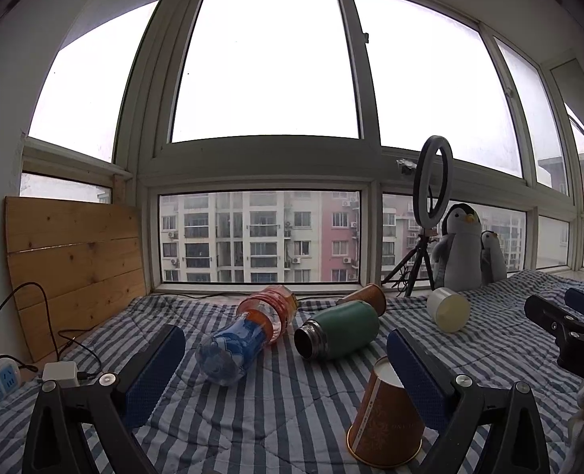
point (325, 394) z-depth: 23.7 centimeters
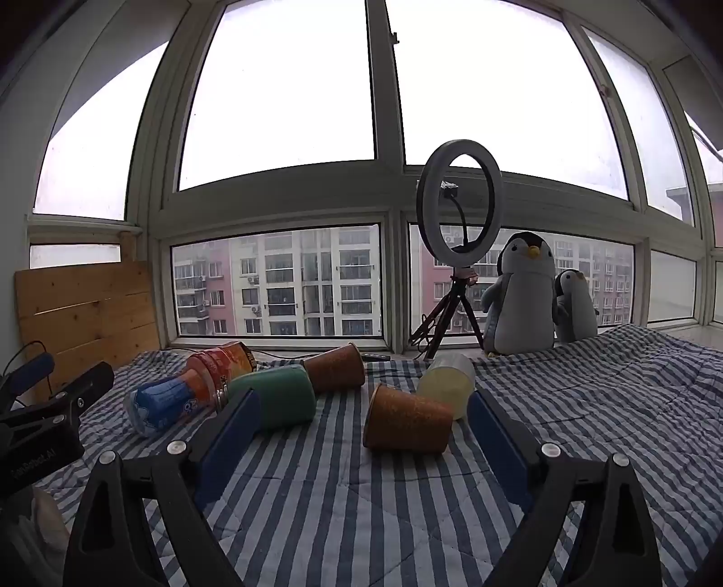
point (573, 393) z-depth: 32.7 centimeters
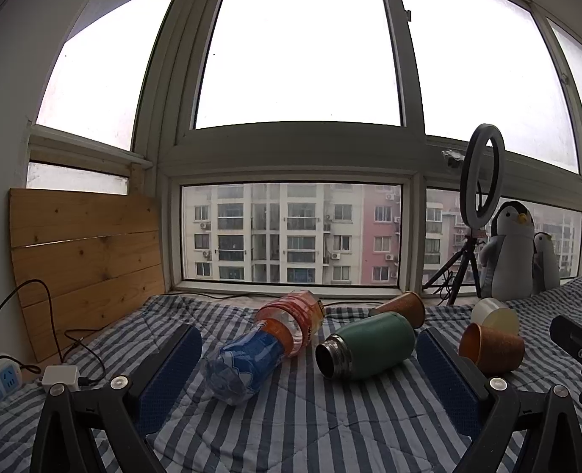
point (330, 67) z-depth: 62.6 centimeters
